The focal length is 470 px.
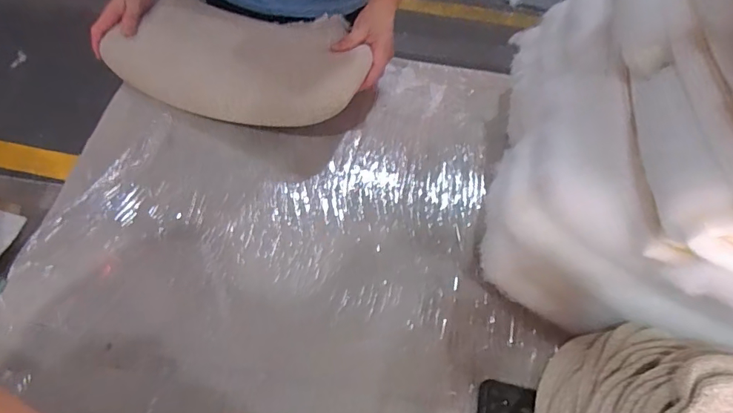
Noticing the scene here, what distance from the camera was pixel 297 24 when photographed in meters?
0.81

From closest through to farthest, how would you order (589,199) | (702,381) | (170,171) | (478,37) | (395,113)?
(702,381), (589,199), (170,171), (395,113), (478,37)

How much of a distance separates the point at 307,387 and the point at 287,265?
0.16m

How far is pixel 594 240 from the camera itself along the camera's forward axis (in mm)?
504

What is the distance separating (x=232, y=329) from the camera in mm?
549

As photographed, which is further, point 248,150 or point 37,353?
point 248,150

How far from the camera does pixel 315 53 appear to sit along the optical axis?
728 millimetres

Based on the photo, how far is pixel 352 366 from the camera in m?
0.55

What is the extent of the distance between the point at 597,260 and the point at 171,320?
485 mm

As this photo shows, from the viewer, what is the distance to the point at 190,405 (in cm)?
48.9

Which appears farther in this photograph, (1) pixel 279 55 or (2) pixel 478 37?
(2) pixel 478 37

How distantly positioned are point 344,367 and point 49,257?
40.8cm

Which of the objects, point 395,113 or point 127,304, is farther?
point 395,113

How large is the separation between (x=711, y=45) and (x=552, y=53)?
24.9 cm

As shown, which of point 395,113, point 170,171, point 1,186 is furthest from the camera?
point 1,186

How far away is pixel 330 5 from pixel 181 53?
11.47 inches

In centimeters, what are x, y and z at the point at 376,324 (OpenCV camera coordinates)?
(1.1, 15.0, 59.0)

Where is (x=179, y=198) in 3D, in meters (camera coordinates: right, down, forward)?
(-0.272, -0.012, 0.649)

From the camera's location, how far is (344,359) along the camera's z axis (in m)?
0.55

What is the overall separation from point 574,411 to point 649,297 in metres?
0.14

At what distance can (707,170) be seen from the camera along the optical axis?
361mm

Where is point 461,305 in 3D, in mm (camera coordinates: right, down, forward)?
(120, 129, 622)

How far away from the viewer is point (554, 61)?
2.025ft
